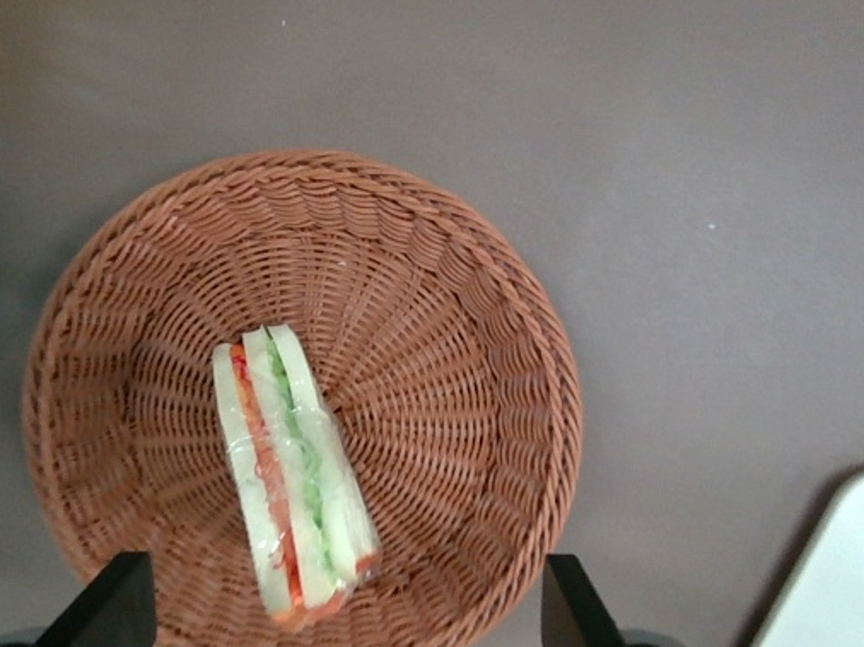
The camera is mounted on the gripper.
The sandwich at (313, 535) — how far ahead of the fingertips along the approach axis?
~122mm
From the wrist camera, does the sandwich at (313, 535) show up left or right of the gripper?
left
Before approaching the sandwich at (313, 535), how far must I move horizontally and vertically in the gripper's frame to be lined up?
left by 26mm; down by 49mm
